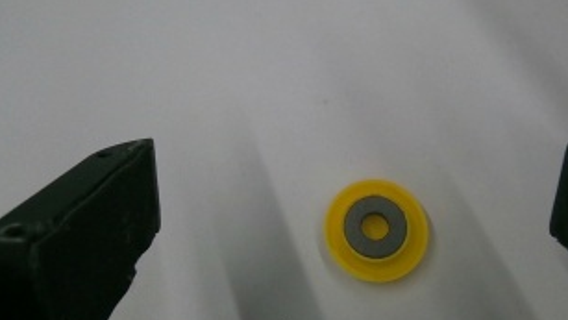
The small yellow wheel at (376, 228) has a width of 30 mm.
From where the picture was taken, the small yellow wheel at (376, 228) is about 120 mm away.
